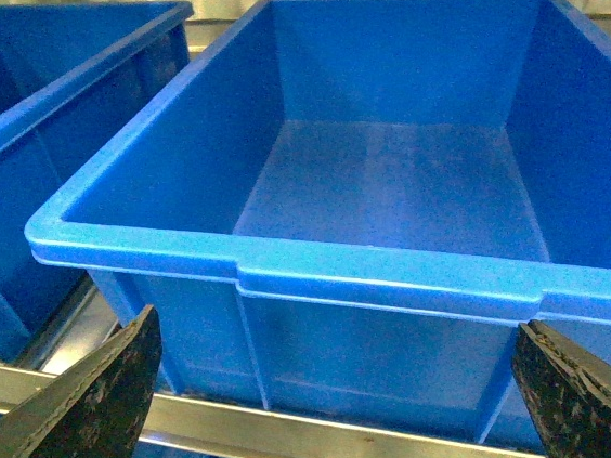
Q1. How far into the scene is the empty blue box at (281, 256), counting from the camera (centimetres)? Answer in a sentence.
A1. From where the picture was taken, the empty blue box at (281, 256) is about 17 cm away.

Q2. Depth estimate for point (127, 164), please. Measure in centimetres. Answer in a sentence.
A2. The camera is separated from point (127, 164) by 25 cm.

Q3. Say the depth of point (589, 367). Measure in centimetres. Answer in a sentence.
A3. Point (589, 367) appears at a camera distance of 8 cm.

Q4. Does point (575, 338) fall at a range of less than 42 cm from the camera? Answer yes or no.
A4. Yes

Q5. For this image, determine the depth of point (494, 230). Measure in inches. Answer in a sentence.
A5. From the lens, point (494, 230) is about 18 in away.

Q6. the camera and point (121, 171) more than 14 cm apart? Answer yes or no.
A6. Yes

